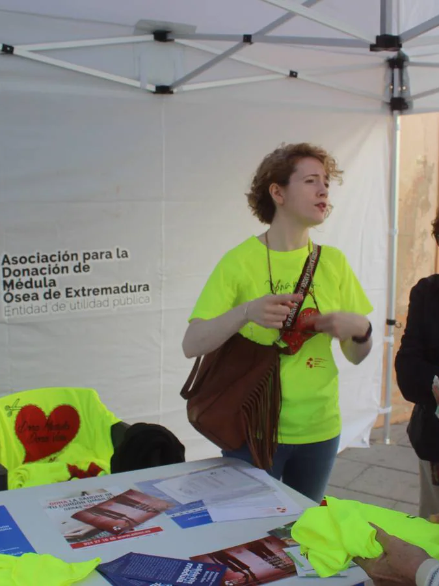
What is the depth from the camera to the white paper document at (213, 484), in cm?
197.1
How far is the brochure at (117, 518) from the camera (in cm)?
174.2
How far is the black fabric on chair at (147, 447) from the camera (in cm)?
250.2
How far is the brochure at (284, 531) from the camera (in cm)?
165.1
